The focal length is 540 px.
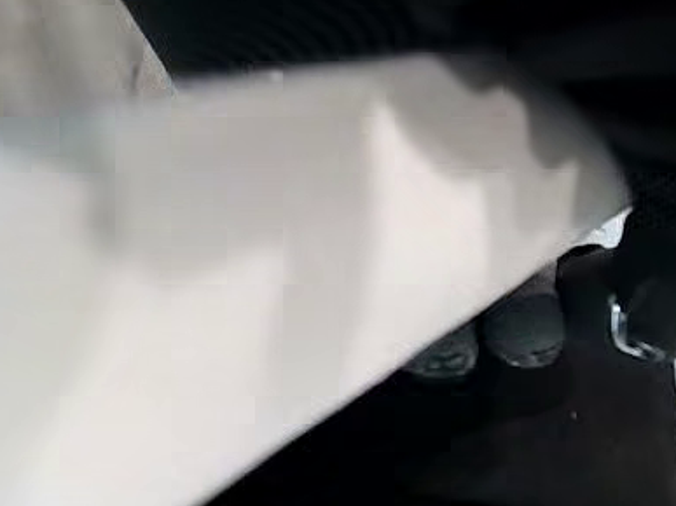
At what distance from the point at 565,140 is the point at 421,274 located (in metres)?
0.030

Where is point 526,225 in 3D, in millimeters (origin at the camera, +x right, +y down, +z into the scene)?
(27, -4, 76)

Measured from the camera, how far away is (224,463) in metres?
0.059

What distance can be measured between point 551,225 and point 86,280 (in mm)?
60

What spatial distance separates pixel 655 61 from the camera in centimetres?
5.3

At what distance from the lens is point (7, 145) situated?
53mm

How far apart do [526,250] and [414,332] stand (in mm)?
22

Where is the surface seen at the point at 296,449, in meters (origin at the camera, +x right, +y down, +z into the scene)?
(-0.009, 0.041, 0.114)

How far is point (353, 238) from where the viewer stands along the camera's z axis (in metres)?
0.066

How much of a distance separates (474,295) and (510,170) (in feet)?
0.060

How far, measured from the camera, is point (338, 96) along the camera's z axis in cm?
6.5

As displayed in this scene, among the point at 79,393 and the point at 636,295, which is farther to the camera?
the point at 636,295

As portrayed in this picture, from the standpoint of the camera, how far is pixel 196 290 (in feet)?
0.191

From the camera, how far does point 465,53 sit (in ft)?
0.230

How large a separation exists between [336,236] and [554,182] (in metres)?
0.035

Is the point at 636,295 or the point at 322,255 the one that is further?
the point at 636,295

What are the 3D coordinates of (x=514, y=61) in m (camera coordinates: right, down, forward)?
(0.024, -0.026, 0.072)

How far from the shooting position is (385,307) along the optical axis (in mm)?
67

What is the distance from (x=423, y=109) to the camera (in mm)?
69
